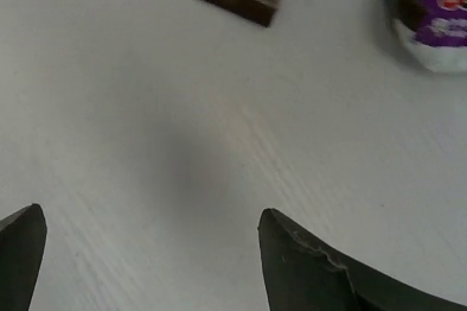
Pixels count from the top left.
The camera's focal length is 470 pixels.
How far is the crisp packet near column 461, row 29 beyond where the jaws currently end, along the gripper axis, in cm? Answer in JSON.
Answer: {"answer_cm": 11.7}
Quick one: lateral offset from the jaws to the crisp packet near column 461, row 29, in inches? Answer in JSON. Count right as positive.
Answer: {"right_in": 5.9}
